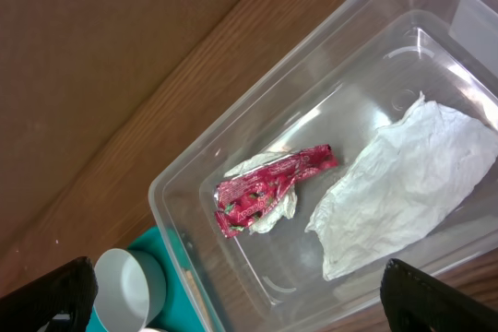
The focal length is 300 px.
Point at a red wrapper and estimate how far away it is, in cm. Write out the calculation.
Position in the image: (249, 194)
Edge pixels: (215, 217), (322, 144)
Apparent span = √((322 − 215)² + (217 − 144)²) = 130 px
Real span ≈ 13.2 cm
Depth = focal length × real span ÷ apparent span = 300 × 13.2 ÷ 130 = 30.5 cm
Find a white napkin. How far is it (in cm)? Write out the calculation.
Position in the image: (417, 171)
Edge pixels: (323, 262), (469, 116)
Apparent span = √((469 − 323)² + (262 − 116)²) = 206 px
Real span ≈ 18.0 cm
Depth = focal length × real span ÷ apparent span = 300 × 18.0 ÷ 206 = 26.2 cm
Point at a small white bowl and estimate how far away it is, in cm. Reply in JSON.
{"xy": [130, 299], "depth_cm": 45.8}
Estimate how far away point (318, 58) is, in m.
0.276
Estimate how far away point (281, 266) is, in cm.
33.9
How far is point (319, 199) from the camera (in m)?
0.320
